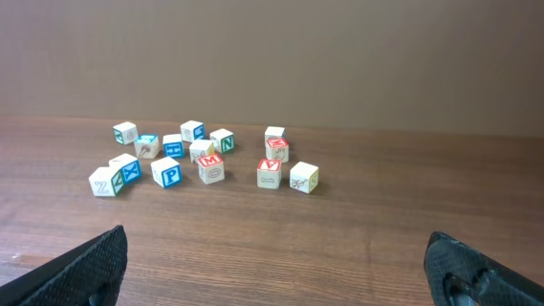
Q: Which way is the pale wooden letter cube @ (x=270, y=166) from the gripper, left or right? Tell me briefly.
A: The lateral correction needed for the pale wooden letter cube @ (x=270, y=166) is to the left.
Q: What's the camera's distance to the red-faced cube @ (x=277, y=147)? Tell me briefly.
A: The depth of the red-faced cube @ (x=277, y=147) is 49.3 cm.
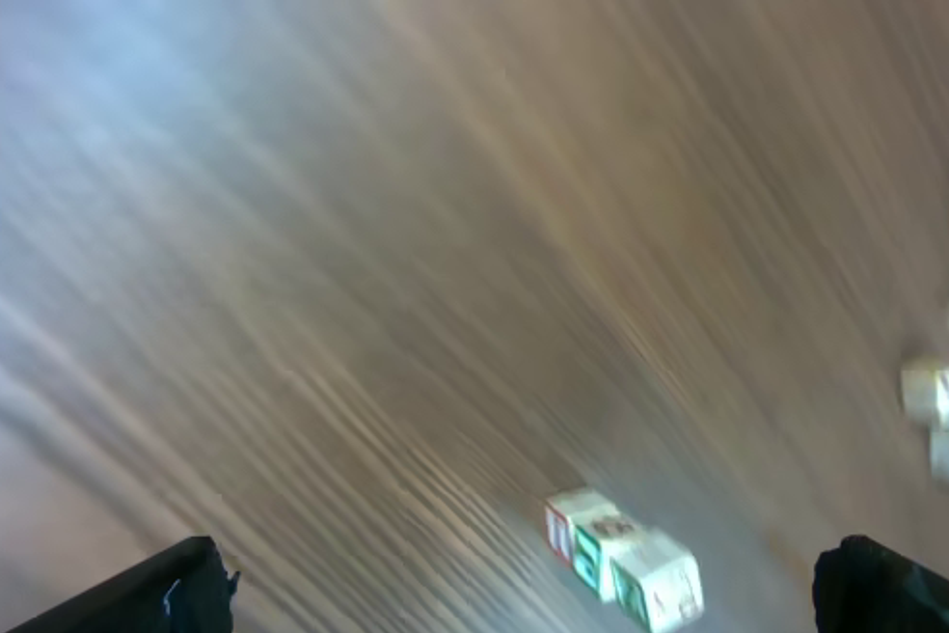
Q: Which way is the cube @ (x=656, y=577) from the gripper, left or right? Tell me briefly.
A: The lateral correction needed for the cube @ (x=656, y=577) is to the right.
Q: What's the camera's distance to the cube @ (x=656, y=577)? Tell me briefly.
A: The depth of the cube @ (x=656, y=577) is 28.0 cm.
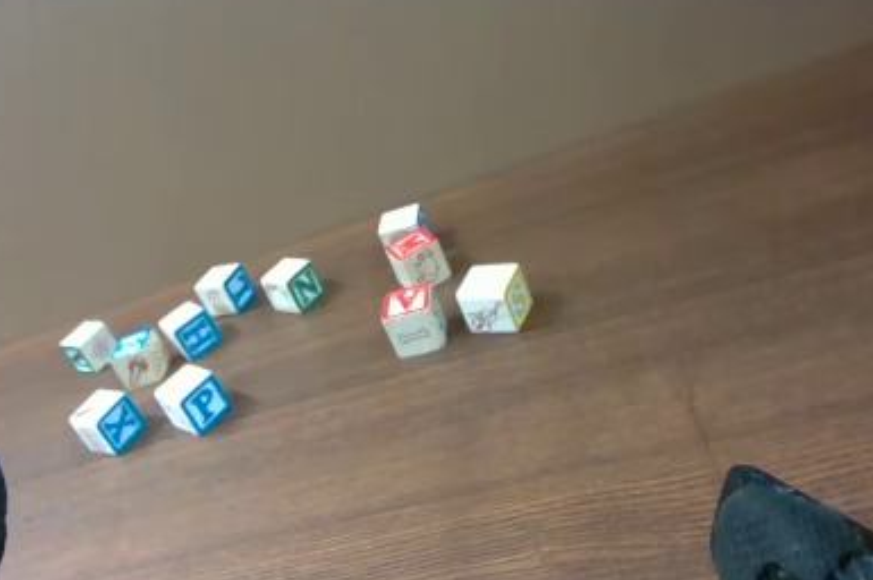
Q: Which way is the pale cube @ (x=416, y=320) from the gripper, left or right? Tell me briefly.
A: The lateral correction needed for the pale cube @ (x=416, y=320) is to the right.
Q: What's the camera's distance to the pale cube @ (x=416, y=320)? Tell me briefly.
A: The depth of the pale cube @ (x=416, y=320) is 42.9 cm.
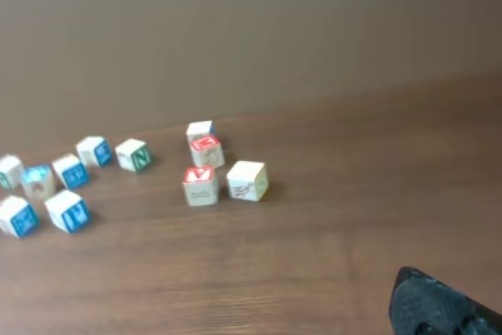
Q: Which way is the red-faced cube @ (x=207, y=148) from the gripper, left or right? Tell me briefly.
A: The lateral correction needed for the red-faced cube @ (x=207, y=148) is to the right.
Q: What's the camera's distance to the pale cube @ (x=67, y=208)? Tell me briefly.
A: The depth of the pale cube @ (x=67, y=208) is 44.5 cm.
